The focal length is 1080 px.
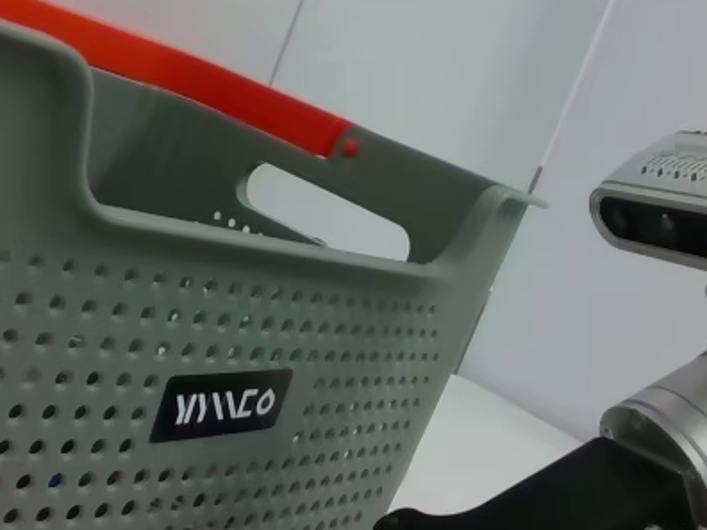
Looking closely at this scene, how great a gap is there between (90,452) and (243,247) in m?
0.071

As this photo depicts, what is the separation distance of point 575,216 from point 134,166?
0.499m

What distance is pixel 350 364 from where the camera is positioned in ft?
1.271

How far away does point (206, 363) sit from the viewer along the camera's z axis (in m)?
0.323

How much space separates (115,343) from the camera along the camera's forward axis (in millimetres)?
293

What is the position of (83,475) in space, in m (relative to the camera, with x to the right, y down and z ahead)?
(-0.075, 0.059, 0.303)

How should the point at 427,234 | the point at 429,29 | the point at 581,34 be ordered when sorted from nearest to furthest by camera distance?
the point at 427,234, the point at 429,29, the point at 581,34

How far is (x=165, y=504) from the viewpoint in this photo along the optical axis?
334 millimetres

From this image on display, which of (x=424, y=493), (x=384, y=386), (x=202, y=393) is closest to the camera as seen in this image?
(x=202, y=393)

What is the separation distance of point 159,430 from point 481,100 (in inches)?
23.62

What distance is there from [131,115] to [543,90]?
1.507ft

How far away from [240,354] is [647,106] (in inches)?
27.37

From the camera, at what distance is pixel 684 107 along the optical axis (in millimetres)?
930

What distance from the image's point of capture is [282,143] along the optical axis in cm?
56.5

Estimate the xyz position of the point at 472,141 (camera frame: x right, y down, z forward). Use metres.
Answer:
(0.096, -0.100, 0.884)

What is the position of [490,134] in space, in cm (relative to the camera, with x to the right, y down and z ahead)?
(11.3, -10.8, 90.2)

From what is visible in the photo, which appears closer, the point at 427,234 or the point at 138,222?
the point at 138,222

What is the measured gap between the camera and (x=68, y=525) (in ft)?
1.004

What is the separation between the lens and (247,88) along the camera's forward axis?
58.1 cm

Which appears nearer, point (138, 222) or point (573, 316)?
point (138, 222)

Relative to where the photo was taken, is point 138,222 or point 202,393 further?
point 202,393

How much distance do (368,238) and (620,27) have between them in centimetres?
31.1

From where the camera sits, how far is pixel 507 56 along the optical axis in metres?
0.871
